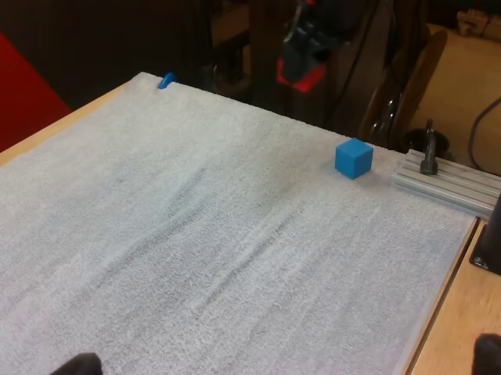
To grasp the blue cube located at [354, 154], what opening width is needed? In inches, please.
About 2.2 inches
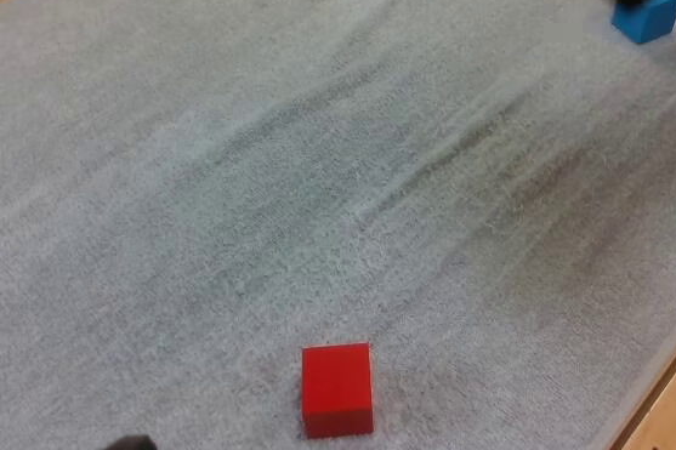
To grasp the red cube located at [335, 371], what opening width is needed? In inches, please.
About 1.5 inches
